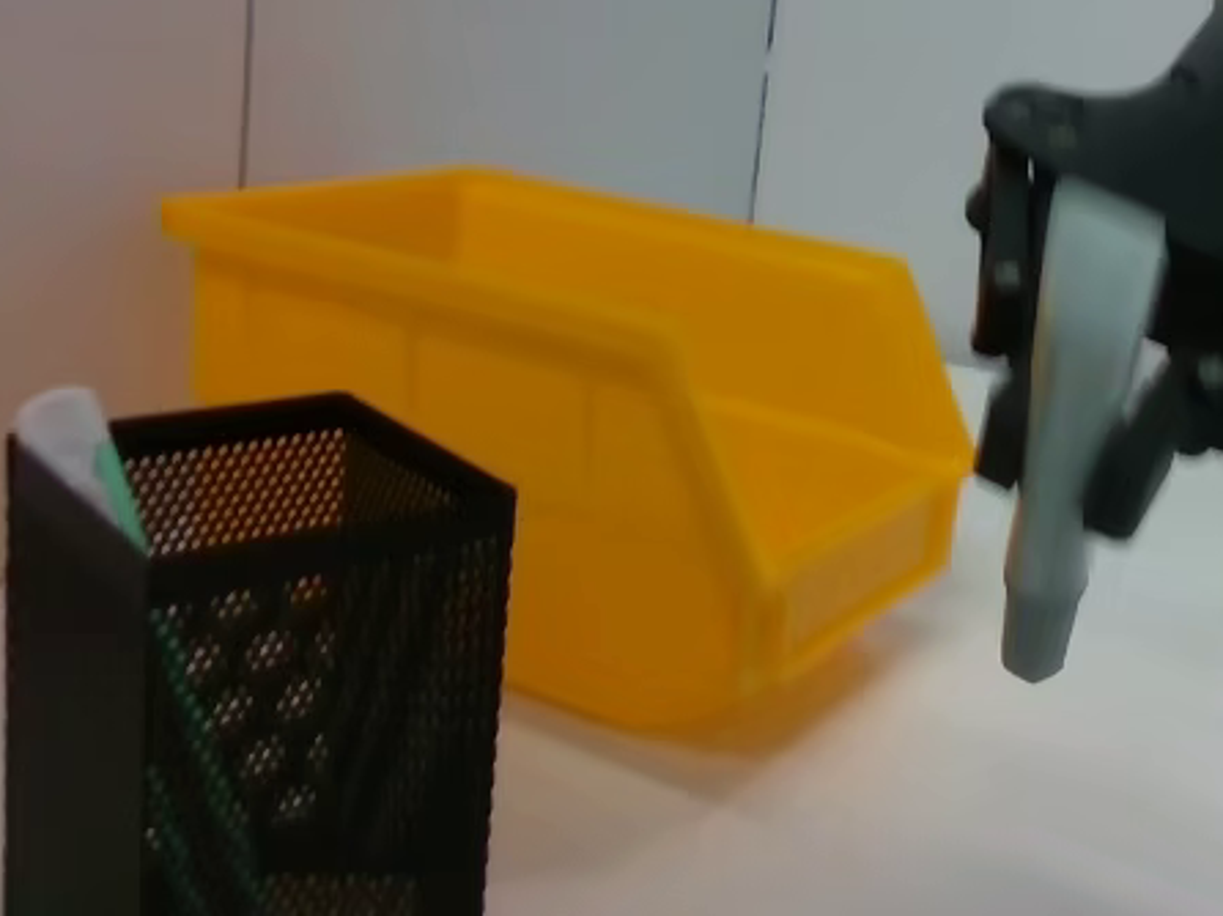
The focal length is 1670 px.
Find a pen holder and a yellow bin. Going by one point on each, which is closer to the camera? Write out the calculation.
Pen holder: pixel (250, 703), depth ≈ 29.6 cm
Yellow bin: pixel (695, 407), depth ≈ 42.0 cm
Comparison: 29.6 < 42.0
Closer: pen holder
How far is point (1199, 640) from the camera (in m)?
0.574
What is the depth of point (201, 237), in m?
0.490
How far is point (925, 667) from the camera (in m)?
0.526
